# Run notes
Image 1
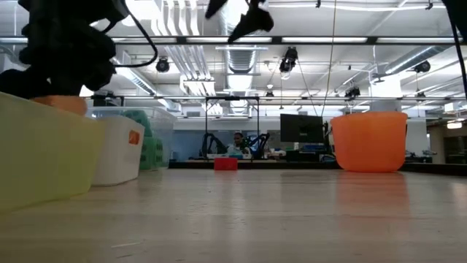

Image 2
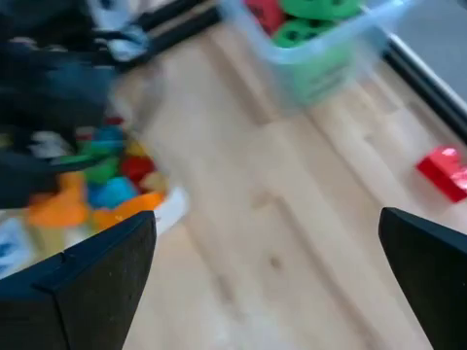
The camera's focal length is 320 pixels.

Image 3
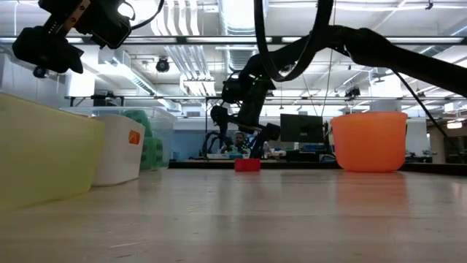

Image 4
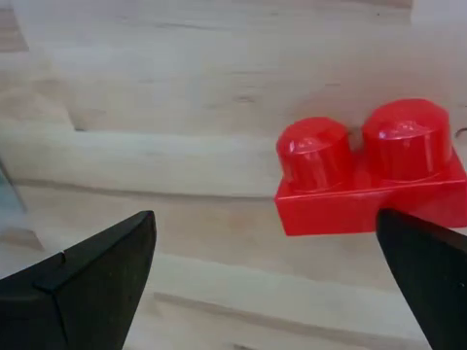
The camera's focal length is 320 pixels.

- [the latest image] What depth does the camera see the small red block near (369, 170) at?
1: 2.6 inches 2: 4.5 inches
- 2: 4.5 inches
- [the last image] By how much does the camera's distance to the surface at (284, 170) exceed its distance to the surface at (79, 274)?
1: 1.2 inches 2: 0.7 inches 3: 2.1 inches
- 3: 2.1 inches
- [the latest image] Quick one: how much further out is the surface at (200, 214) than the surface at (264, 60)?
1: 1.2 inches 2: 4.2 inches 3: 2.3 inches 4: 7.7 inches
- 3: 2.3 inches
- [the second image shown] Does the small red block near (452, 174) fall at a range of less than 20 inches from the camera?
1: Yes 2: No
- 1: Yes
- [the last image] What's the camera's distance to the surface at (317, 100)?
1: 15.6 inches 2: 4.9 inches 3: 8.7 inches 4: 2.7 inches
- 2: 4.9 inches
